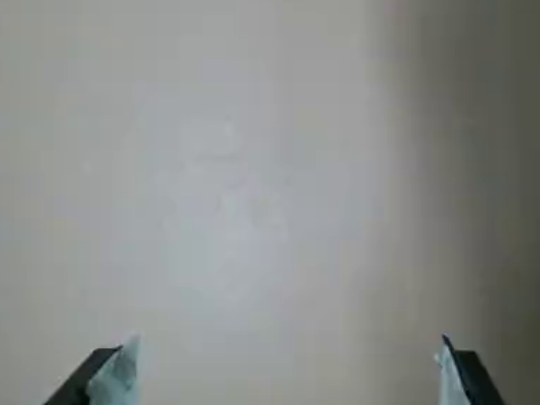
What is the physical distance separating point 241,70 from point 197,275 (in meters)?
0.231

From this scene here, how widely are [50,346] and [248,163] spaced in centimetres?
32.2

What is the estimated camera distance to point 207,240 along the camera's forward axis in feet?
2.014

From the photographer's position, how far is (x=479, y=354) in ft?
2.008

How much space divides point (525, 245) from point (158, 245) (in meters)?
0.401

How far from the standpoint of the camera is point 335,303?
2.023 ft

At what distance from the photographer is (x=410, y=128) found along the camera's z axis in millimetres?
558

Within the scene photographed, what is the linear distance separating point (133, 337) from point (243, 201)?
20.9 cm

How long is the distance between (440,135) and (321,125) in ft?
0.407

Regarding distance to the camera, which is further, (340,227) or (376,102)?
(340,227)

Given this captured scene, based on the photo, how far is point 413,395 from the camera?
0.634 m

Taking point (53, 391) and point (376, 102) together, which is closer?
point (376, 102)

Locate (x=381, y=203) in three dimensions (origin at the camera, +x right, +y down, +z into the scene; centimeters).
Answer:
(12.0, 0.0, 58.1)

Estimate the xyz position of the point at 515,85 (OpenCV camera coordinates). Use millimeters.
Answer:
(249, -119, 535)

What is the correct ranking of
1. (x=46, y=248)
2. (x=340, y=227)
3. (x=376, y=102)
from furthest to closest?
(x=46, y=248)
(x=340, y=227)
(x=376, y=102)

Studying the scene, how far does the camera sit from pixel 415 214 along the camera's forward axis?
0.580 meters

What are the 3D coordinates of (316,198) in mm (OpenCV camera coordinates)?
(51, -4, 589)

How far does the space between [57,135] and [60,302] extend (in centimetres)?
19.2

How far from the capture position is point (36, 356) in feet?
2.208

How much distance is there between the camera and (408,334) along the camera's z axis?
24.26 inches

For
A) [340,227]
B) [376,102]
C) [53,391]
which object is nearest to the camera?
[376,102]

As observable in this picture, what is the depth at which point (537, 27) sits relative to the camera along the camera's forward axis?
1.701ft

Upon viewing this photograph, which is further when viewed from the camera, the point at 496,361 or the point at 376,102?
the point at 496,361
